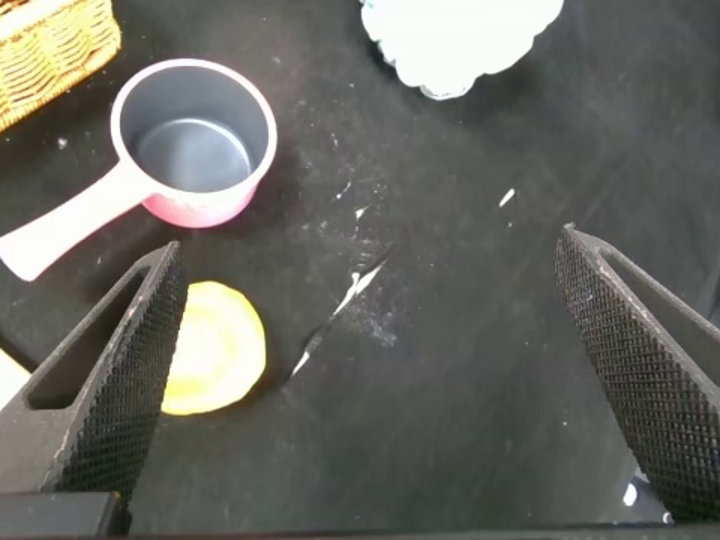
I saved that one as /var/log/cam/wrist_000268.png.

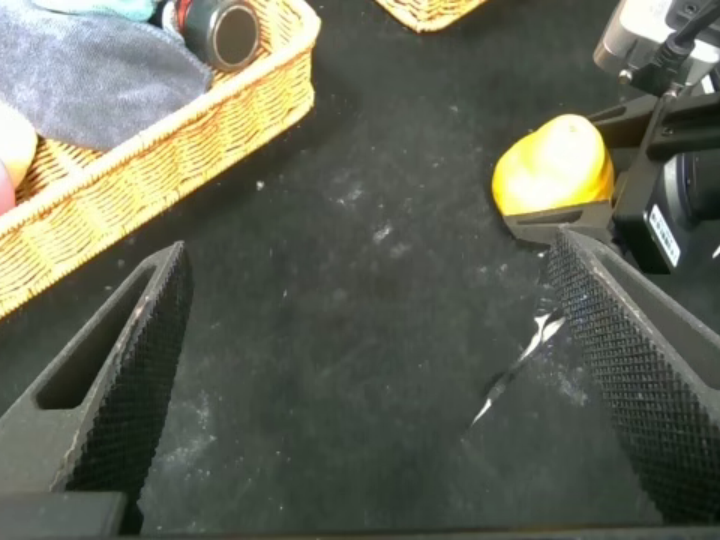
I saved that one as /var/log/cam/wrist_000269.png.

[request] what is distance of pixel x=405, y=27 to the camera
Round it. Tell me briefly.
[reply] 0.40 m or so.
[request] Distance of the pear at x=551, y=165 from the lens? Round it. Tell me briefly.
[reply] About 0.28 m.
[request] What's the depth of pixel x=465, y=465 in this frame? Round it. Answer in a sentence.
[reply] That's 0.27 m.
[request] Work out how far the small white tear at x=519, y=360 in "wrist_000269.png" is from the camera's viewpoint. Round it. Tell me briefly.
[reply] 0.30 m from the camera.
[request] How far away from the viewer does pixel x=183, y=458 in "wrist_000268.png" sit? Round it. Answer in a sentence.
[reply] It's roughly 0.26 m from the lens.
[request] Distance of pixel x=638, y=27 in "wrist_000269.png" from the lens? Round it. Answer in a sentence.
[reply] It's roughly 0.22 m from the lens.
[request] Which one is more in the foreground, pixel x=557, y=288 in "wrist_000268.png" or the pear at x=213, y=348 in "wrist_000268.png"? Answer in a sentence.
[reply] The pear at x=213, y=348 in "wrist_000268.png" sits closer.
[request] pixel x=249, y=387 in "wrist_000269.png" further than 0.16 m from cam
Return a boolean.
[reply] True
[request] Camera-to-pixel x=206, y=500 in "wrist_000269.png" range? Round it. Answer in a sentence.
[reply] It's 0.25 m away.
